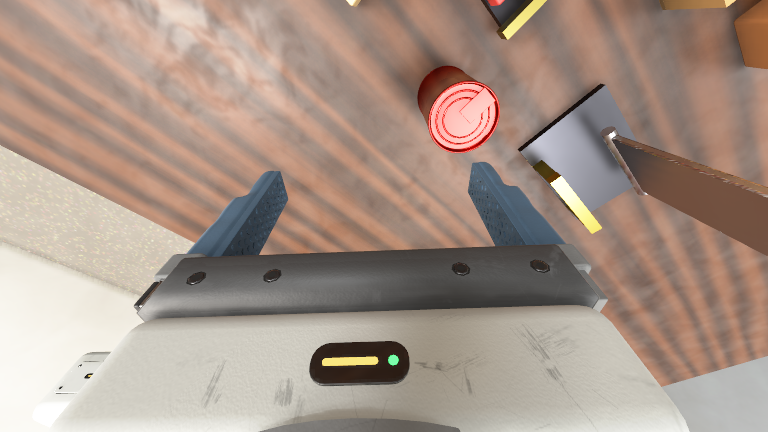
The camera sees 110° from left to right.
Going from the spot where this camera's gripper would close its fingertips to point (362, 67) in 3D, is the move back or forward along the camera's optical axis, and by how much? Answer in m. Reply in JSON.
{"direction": "forward", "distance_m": 0.103}

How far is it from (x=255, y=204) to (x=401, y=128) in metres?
0.211

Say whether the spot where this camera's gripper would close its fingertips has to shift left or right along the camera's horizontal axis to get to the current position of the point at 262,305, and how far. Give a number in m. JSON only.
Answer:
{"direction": "left", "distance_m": 0.025}

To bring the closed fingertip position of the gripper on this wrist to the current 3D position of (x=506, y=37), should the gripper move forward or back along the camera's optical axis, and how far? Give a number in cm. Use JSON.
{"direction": "forward", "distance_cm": 6.7}

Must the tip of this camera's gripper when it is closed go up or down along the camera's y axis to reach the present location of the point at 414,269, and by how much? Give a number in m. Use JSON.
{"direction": "down", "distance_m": 0.035}

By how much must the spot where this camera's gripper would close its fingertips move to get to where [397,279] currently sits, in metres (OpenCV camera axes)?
(0.008, 0.037, -0.093)

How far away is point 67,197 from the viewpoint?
1.313 meters

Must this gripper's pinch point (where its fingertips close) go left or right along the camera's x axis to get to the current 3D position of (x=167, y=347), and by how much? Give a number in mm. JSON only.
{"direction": "left", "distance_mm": 41}

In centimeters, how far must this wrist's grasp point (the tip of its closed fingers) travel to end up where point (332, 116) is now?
16.5

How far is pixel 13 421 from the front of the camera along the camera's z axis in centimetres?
117.6

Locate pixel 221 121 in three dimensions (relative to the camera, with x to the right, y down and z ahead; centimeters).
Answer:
(-17.8, -10.3, 29.5)

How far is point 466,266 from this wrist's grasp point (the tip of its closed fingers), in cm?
10.0

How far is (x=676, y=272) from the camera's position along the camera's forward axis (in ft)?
1.436

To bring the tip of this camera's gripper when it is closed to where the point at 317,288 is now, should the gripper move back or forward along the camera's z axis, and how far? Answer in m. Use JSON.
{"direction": "back", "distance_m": 0.094}

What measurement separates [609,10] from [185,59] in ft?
1.292

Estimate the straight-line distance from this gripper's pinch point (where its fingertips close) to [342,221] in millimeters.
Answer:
222

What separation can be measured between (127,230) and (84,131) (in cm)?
153.9

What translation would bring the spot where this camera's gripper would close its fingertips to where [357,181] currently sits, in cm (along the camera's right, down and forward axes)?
(-2.9, -2.3, 17.7)

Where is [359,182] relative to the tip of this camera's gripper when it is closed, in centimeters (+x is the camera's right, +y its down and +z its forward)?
(-2.6, -2.1, 17.7)

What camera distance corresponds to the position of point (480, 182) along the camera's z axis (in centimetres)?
14.2
